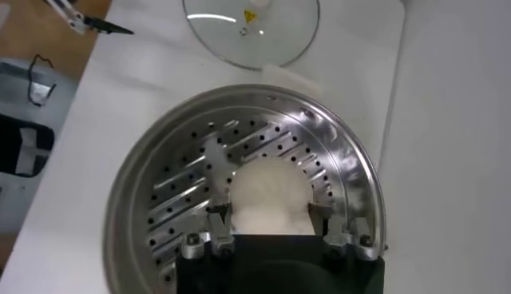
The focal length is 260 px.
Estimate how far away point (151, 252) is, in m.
0.307
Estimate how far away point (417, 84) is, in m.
0.546
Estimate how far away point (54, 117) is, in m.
0.878
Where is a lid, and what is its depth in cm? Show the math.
Position in the image: (258, 33)
Edges: (196, 34), (314, 34)
Span in the image = 314 - 196 = 118 px
Real span ≈ 25.1 cm
Depth = focal length * real span / span in the image = 260 * 25.1 / 118 = 55.3 cm
